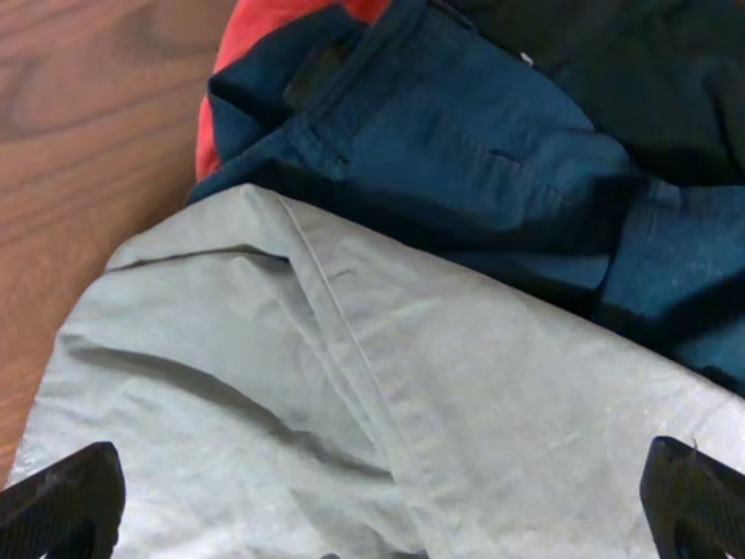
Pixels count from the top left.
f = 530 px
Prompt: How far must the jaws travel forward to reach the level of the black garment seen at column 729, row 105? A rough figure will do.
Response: 27 cm from the fingertips.

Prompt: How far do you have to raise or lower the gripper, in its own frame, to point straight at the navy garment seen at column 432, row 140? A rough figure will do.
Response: The gripper should go 3 cm up.

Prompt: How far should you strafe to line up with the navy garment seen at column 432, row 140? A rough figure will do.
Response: Around 3 cm to the right.

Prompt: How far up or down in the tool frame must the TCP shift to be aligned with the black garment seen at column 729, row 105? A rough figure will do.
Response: It's 4 cm up in the gripper's frame.

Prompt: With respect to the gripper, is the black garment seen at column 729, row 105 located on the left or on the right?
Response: Easy: right.

